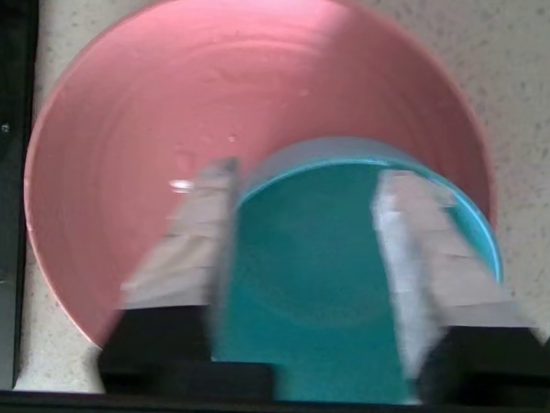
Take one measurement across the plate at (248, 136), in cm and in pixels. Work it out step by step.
Real span ≈ 17.8 cm
Opposite edges: (27, 206), (443, 75)
Span in pixels = √((443 - 27)² + (206 - 75)²) = 436 px
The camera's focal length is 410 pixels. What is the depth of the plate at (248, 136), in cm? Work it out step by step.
Distance from the camera = focal length · real span / span in pixels = 410 · 17.8 / 436 = 16.7 cm
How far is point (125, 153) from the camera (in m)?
0.180
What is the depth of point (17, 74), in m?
0.176
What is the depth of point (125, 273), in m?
0.201
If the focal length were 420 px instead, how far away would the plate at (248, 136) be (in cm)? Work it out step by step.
Distance from the camera = focal length · real span / span in pixels = 420 · 17.8 / 436 = 17.1 cm
